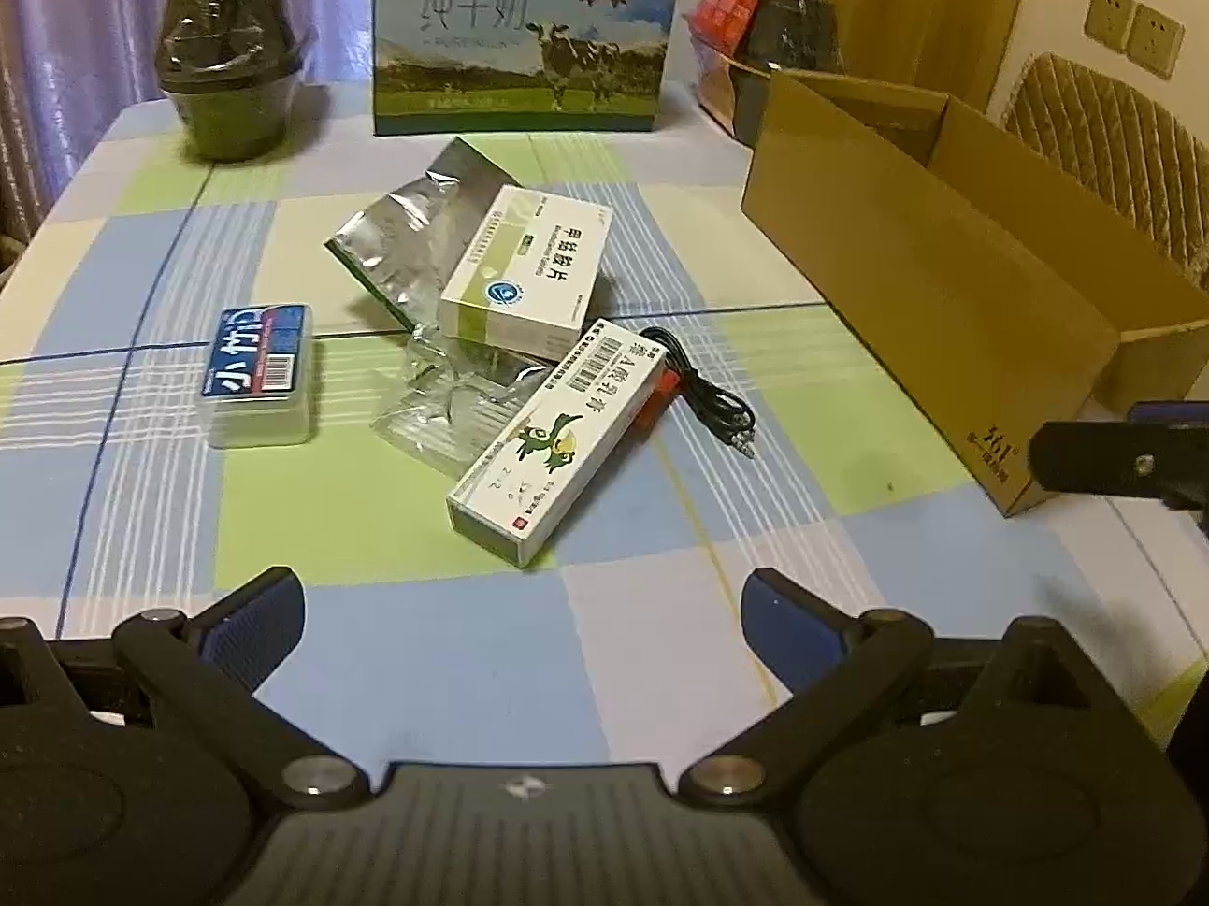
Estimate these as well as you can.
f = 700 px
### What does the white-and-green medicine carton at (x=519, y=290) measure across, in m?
0.071 metres

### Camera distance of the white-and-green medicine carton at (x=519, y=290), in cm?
34.8 centimetres

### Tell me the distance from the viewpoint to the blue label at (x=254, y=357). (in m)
0.331 metres

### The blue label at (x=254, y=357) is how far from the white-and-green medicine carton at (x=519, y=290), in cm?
13.7 centimetres

